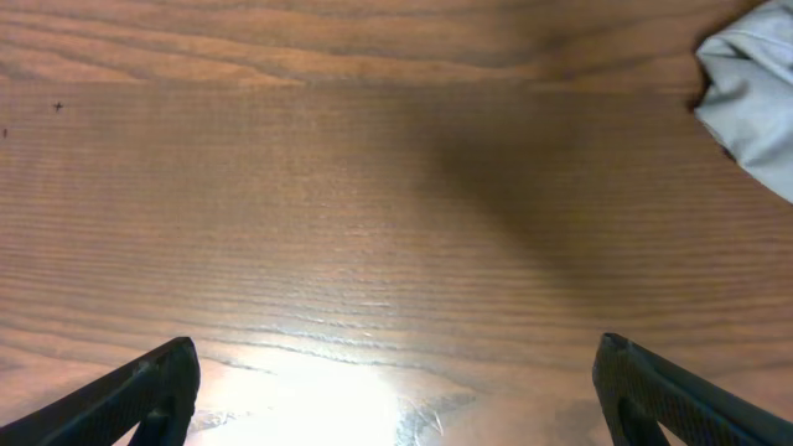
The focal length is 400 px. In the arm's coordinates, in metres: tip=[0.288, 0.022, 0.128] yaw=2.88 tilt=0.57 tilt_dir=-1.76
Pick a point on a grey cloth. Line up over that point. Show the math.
Grey cloth: at (745, 112)
Where the gripper would land: (404, 315)
Error right in the image ≈ 0.182 m
Error up in the image ≈ 0.112 m
Image right, in the arm's axes = (cos(yaw), sin(yaw)) = (cos(2.88), sin(2.88)) = (-0.966, 0.259)
Image up, in the arm's axes = (-sin(yaw), cos(yaw)) = (-0.259, -0.966)
Move = error right × image right + error up × image up = 0.182 × (-0.966, 0.259) + 0.112 × (-0.259, -0.966) = (-0.205, -0.061) m
Goal = tip + move = (0.288, 0.022) + (-0.205, -0.061) = (0.083, -0.039) m
Distance to move = √((-0.205)² + (-0.061)²) = 0.214 m
Lined up before moving (within 0.02 m)? 0.214 ≥ 0.02, so no
